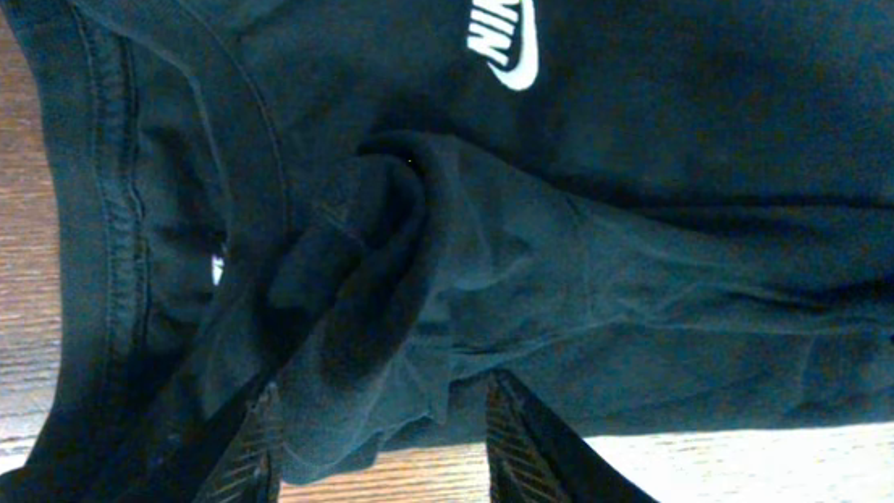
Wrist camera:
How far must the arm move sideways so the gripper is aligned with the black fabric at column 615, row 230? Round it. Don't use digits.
Right three inches
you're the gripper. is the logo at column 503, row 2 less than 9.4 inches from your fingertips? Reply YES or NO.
YES
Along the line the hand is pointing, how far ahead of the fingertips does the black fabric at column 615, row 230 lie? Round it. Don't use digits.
Three inches
